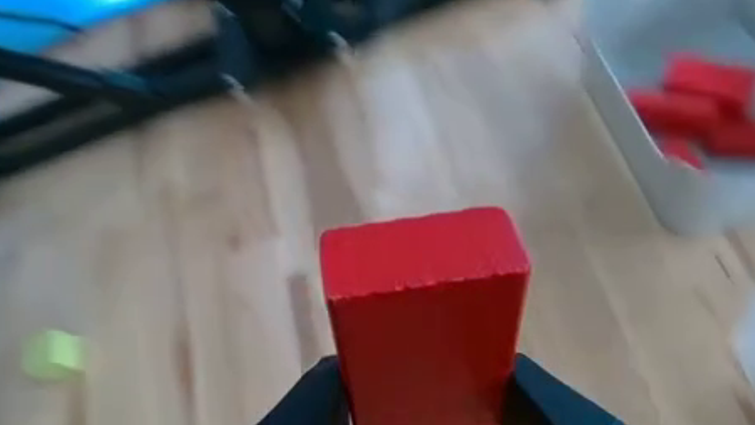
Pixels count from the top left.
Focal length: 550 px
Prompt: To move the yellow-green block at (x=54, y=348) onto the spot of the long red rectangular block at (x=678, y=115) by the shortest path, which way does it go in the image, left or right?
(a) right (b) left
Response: a

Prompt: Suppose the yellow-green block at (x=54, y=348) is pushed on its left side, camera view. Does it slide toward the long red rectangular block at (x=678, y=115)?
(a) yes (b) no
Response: a

